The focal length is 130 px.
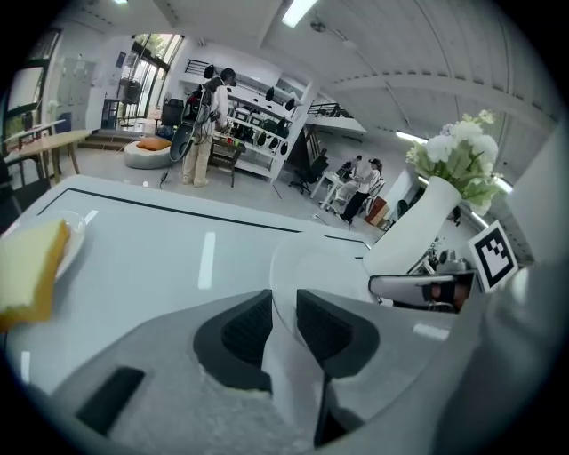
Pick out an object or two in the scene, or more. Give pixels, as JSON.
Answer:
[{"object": "bright hall", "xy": [356, 62]}]

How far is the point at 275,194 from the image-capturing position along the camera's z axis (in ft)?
8.63

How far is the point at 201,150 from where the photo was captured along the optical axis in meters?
1.40

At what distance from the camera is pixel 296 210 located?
8.048ft

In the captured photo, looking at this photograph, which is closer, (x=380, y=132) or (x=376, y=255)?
(x=376, y=255)

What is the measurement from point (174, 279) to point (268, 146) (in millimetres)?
2836

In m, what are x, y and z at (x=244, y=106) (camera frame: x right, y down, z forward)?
(-0.773, -2.283, 2.055)

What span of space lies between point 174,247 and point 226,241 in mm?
65

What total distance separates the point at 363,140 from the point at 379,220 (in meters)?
3.19

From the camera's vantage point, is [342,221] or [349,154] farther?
[349,154]

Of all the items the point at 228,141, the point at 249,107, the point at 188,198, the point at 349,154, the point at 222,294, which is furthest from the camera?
the point at 349,154

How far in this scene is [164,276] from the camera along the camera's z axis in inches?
3.93

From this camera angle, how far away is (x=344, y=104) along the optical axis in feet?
8.64

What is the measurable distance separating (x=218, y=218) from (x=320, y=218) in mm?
2591

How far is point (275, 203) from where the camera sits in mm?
2305

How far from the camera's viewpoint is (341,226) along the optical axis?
282.1 cm

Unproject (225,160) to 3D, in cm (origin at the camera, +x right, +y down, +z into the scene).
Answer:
(-96.4, -104.1, 199.3)

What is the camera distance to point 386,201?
404.4 centimetres
